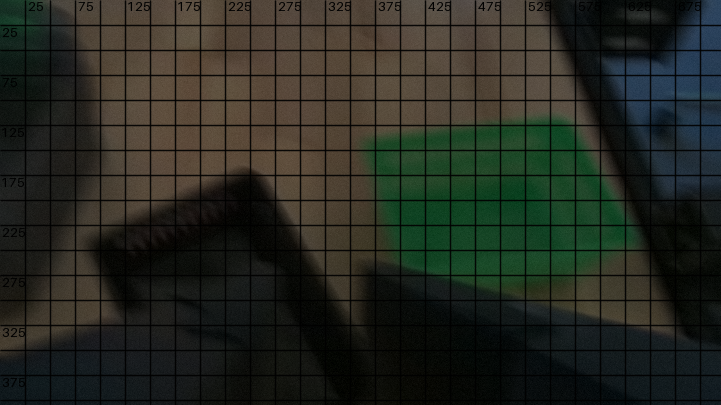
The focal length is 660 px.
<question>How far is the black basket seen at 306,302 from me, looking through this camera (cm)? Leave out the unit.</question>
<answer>41.3</answer>
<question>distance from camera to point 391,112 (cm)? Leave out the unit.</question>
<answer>59.6</answer>
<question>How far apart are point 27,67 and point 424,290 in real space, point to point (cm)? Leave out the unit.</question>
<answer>52.0</answer>
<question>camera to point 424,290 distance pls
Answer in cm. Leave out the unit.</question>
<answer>7.9</answer>
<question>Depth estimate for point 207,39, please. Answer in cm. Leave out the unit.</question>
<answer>63.9</answer>
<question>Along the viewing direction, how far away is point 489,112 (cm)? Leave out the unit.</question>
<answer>60.6</answer>
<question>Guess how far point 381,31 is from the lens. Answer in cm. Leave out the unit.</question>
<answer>66.8</answer>
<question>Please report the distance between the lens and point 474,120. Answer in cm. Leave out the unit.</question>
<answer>60.0</answer>
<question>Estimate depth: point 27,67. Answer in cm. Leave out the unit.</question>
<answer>50.0</answer>
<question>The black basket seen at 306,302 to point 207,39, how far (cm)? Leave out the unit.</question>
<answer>34.1</answer>
